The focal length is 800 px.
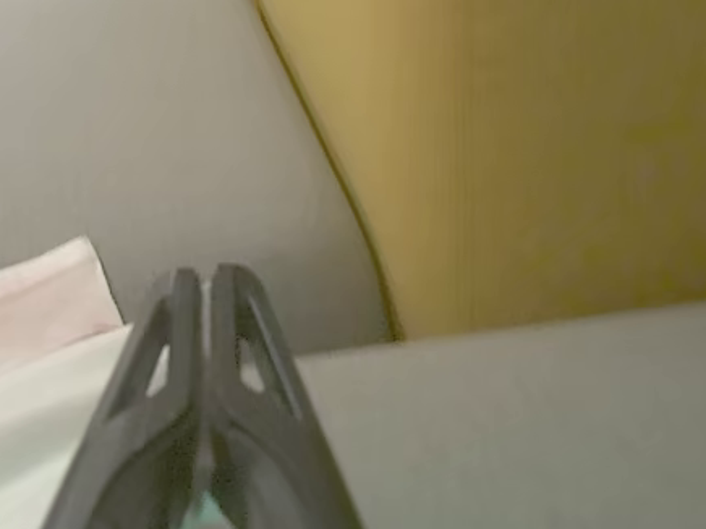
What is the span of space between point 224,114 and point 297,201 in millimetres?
150

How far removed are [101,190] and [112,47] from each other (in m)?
0.34

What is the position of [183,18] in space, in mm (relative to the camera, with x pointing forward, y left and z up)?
(922, 200, 294)

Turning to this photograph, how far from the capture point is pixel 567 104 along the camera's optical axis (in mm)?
399

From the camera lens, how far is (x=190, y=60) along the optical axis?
76.5cm

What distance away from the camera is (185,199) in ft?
1.71

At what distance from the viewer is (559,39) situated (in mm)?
384

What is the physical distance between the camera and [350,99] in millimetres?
577

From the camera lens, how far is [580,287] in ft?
1.48

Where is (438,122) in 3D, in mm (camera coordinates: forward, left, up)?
(430, -43, 75)

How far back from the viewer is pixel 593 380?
32.2 centimetres

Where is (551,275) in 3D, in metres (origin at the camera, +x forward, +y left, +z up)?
(0.448, -0.101, -0.005)

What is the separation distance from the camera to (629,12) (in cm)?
37.9

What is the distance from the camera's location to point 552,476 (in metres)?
0.27
